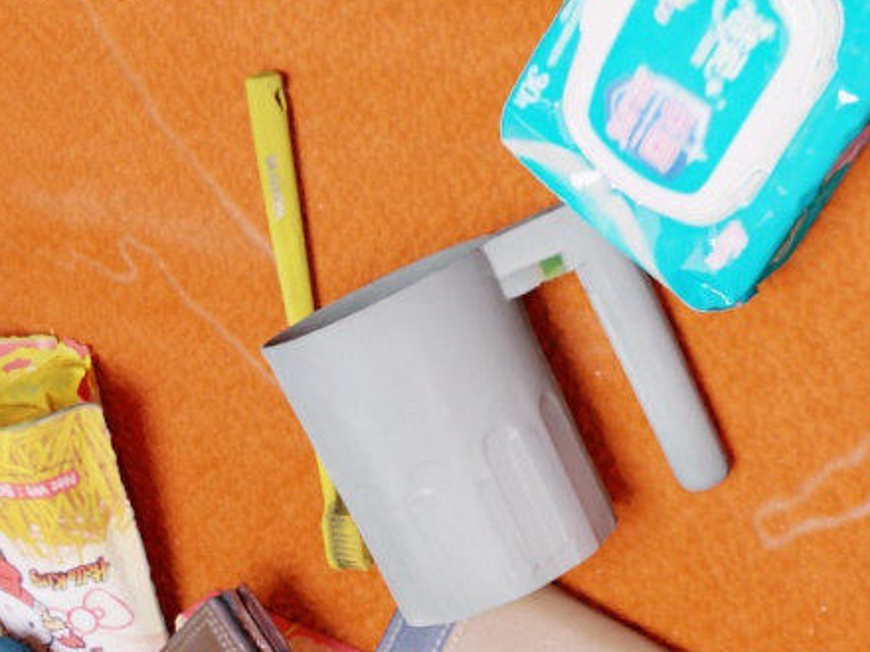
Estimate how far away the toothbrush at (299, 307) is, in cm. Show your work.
Edge pixels: (261, 71), (349, 571)
Actual size across the line of sight ~ 18.3 cm
Size in pixels = sqrt((349 - 261)**2 + (571 - 71)**2) = 508 px
Focal length ~ 1810 px
Depth = focal length * actual size / size in pixels = 1810 * 18.3 / 508 = 65.2 cm
